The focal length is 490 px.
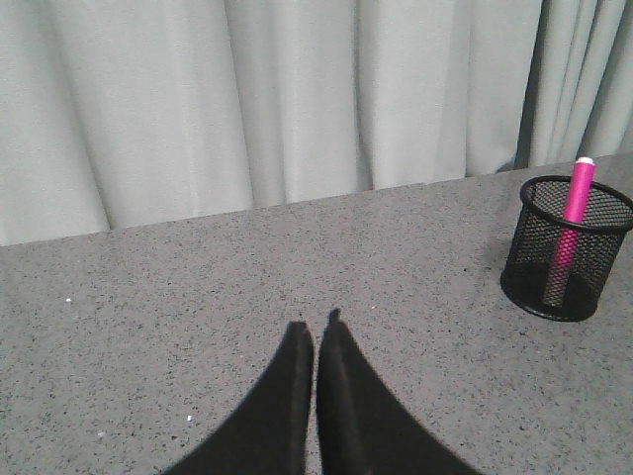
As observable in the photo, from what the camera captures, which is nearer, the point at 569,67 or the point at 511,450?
the point at 511,450

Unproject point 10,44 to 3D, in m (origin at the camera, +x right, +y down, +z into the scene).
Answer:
(-0.256, -0.145, 0.410)

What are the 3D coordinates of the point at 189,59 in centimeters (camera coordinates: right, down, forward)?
(-11.7, -14.4, 44.8)

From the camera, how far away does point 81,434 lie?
1.070 feet

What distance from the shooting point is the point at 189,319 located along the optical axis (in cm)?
41.7

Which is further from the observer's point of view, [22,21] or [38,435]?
[22,21]

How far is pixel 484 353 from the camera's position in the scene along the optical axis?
0.39m

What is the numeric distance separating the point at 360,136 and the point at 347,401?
54.3 centimetres

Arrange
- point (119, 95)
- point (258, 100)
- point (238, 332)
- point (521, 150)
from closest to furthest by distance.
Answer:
point (238, 332) < point (119, 95) < point (258, 100) < point (521, 150)

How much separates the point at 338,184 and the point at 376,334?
0.800 feet

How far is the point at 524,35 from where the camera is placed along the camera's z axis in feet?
1.93

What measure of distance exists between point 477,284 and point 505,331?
60mm

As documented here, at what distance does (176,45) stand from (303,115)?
5.95 inches

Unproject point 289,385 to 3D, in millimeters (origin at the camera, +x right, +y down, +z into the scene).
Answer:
(-5, 28, 82)

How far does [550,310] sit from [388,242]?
0.543 ft

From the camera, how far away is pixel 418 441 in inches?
2.67

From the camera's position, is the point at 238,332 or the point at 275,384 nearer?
the point at 275,384

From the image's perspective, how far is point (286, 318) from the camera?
0.42m

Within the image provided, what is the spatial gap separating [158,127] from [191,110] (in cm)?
5.0

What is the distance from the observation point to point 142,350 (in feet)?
1.27

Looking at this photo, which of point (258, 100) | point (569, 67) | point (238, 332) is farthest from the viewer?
point (569, 67)

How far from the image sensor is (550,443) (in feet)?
1.06

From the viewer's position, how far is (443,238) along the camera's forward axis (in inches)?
20.63
